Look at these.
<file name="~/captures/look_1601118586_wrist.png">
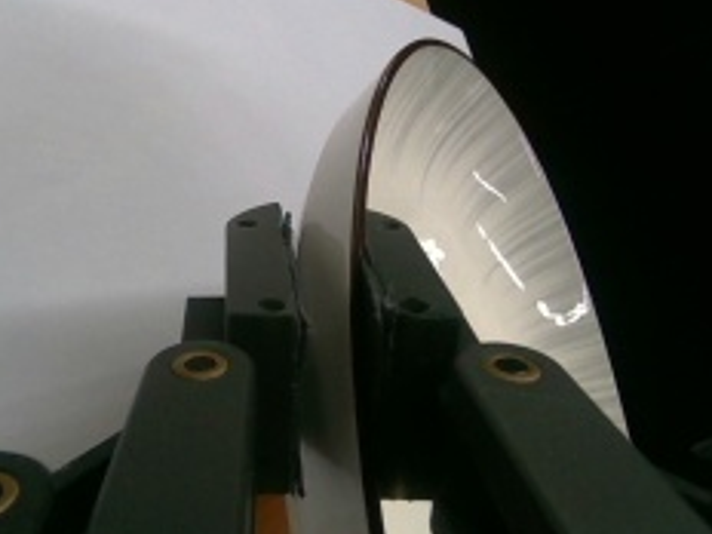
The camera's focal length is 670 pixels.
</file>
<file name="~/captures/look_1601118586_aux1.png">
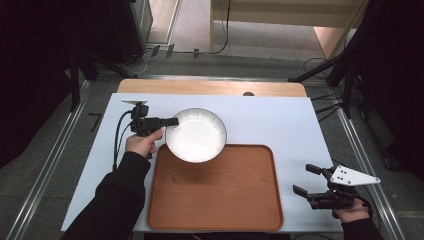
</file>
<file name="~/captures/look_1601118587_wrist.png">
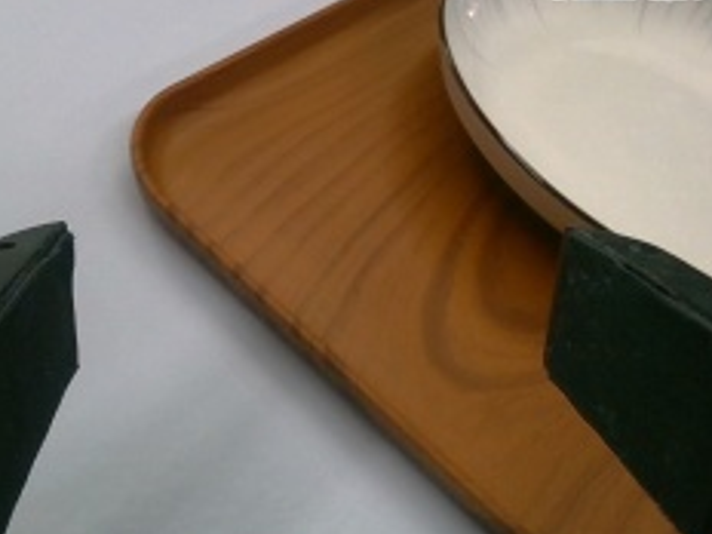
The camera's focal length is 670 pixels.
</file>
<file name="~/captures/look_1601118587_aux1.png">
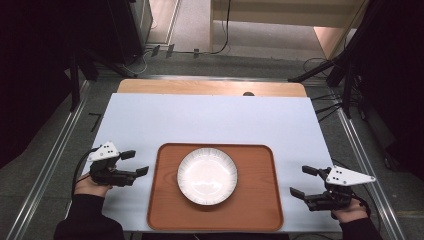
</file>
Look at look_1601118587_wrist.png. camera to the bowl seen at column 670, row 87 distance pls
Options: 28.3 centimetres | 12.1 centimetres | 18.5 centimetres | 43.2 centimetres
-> 28.3 centimetres
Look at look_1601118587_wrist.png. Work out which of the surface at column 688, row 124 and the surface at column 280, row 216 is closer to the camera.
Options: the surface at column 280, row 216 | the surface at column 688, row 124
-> the surface at column 280, row 216
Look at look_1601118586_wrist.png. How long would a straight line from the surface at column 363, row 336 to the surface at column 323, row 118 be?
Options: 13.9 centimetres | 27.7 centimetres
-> 27.7 centimetres
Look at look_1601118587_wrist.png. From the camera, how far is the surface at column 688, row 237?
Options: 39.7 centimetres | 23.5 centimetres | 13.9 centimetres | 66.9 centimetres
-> 23.5 centimetres
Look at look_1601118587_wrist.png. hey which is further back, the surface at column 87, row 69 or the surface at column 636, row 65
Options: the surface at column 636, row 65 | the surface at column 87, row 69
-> the surface at column 636, row 65
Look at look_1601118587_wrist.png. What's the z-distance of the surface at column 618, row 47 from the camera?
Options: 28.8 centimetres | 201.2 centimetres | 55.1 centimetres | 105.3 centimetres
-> 28.8 centimetres
